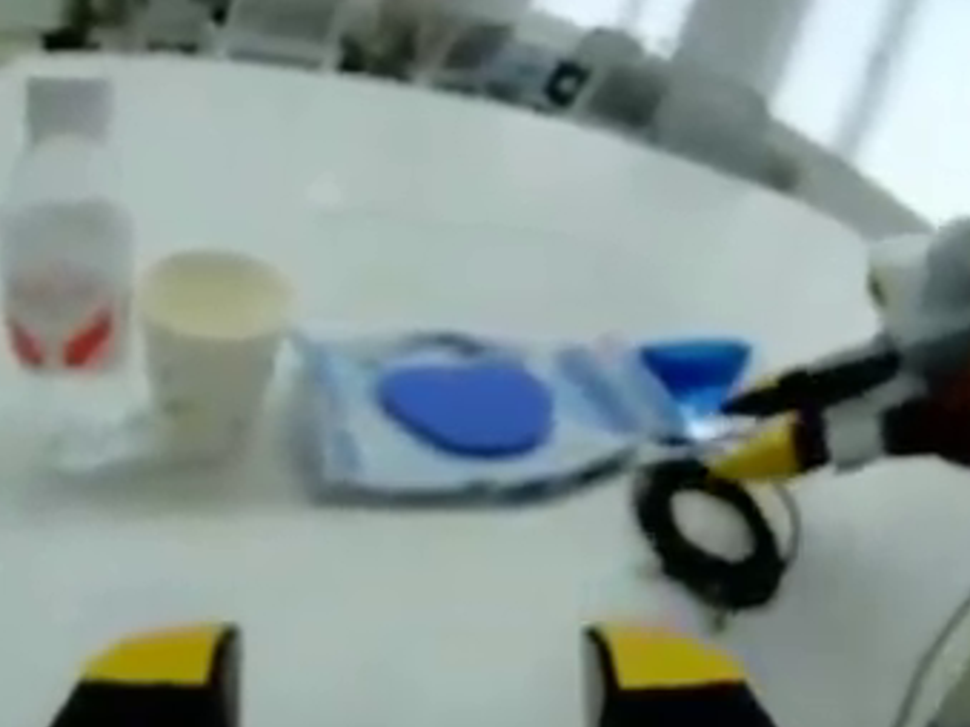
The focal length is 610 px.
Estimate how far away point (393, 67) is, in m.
2.346
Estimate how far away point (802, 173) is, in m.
2.181
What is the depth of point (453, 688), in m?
0.220
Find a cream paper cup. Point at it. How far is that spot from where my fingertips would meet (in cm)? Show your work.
Where the fingertips would meet: pixel (397, 616), depth: about 12.4 cm
Cream paper cup: pixel (213, 307), depth: about 24.6 cm
Ahead = object depth - fingertip depth = 24.6 - 12.4 = 12.2 cm
Right of the fingertips: about -8.0 cm
Down from the fingertips: about -8.2 cm
Total distance = sqrt(ahead^2 + right^2 + down^2) = sqrt(12.2^2 + (-8.0)^2 + (-8.2)^2) = 16.7 cm
